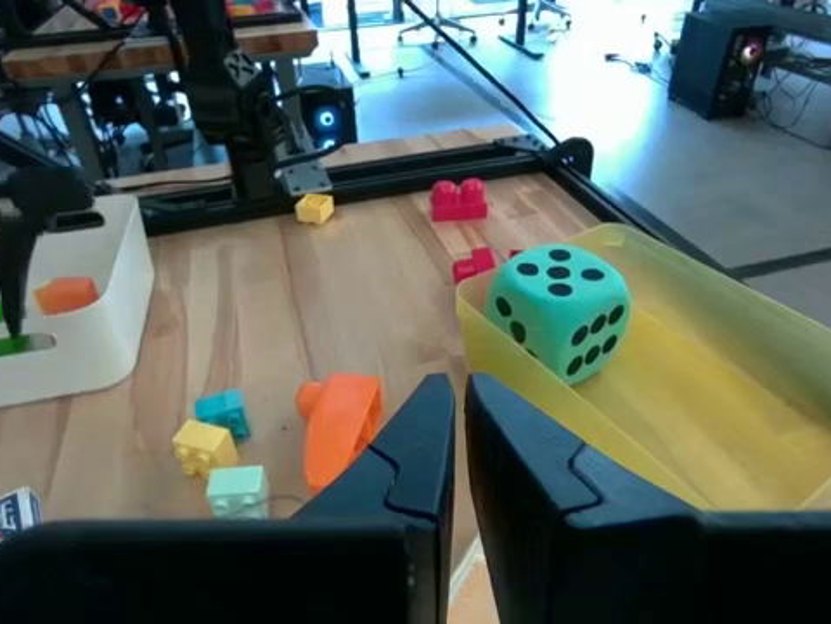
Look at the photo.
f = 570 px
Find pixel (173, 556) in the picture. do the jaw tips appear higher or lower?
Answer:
higher
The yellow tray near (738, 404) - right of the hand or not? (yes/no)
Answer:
yes
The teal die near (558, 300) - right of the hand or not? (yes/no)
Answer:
yes
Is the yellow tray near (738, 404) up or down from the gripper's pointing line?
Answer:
down
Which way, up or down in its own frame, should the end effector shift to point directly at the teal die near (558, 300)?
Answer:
down
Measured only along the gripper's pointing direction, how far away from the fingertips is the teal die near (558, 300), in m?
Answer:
0.267 metres
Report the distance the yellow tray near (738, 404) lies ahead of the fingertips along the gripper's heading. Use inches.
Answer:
10.6 inches
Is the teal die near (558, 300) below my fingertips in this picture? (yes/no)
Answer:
no
